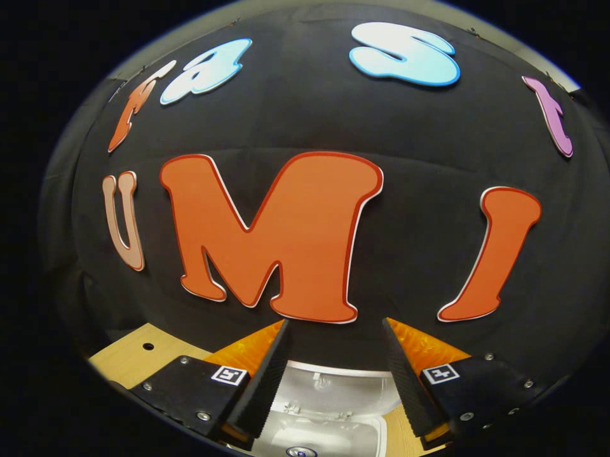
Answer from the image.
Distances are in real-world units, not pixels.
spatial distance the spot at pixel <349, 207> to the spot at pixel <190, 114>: 0.314 metres
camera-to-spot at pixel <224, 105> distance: 0.232 metres
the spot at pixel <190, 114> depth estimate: 0.245 metres
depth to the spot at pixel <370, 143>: 0.216 metres
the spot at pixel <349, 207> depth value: 0.235 metres
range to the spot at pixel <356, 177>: 0.224 metres
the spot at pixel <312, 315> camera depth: 0.296 metres
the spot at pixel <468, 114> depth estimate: 0.171 metres
